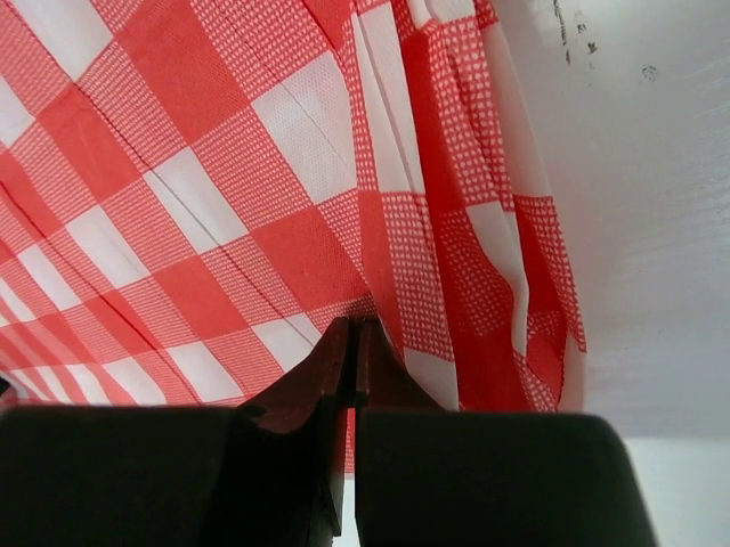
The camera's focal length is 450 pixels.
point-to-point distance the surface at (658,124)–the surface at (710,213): 0.021 meters
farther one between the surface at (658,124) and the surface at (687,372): the surface at (687,372)
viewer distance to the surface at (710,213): 0.085 meters
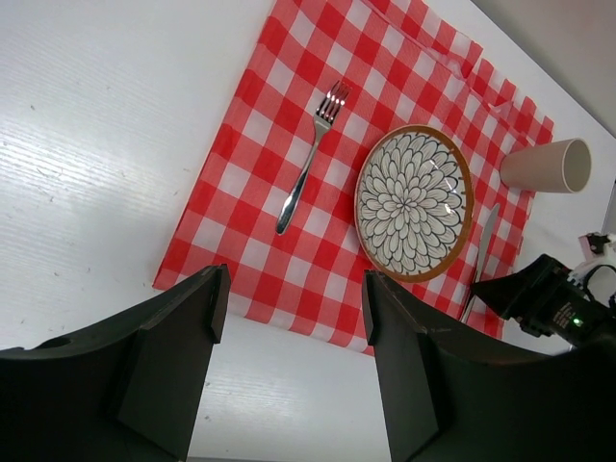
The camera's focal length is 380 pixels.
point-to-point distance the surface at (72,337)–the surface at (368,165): 0.416 meters
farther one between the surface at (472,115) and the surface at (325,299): the surface at (472,115)
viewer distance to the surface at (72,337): 0.081 meters
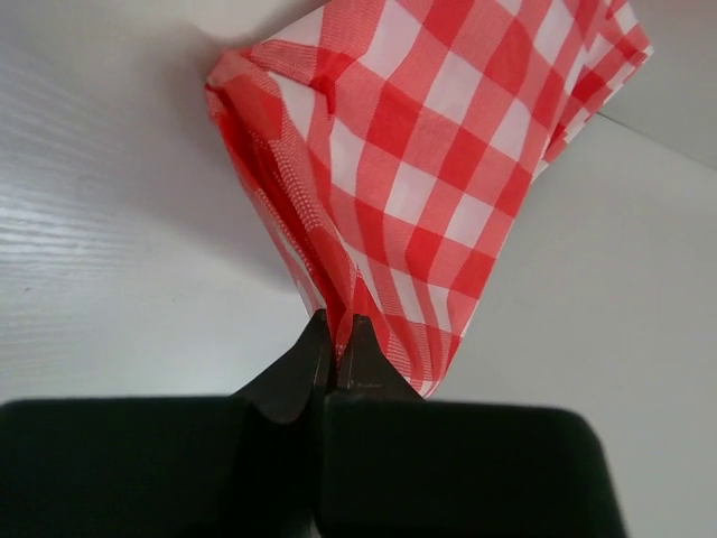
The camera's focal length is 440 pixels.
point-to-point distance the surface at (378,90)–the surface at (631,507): 0.810 meters
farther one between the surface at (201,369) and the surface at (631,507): the surface at (631,507)
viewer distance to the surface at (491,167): 0.285 meters
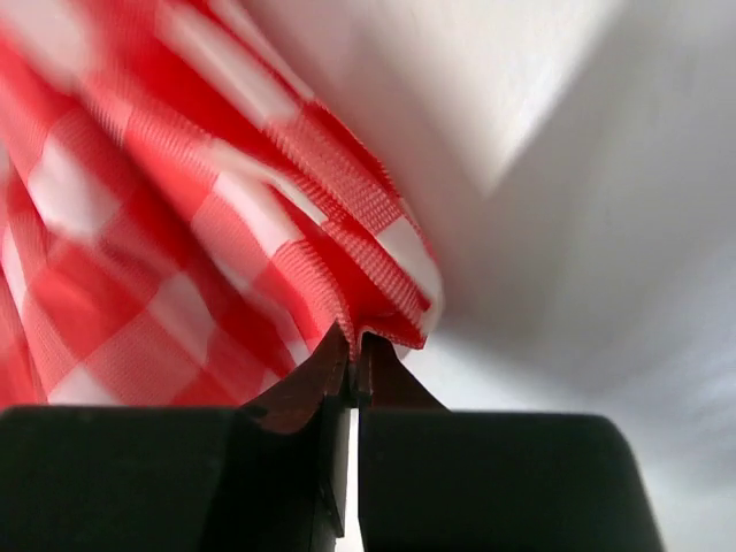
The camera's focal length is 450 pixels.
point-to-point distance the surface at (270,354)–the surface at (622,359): 0.111 meters
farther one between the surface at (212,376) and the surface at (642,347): the surface at (212,376)
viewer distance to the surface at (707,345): 0.091 meters
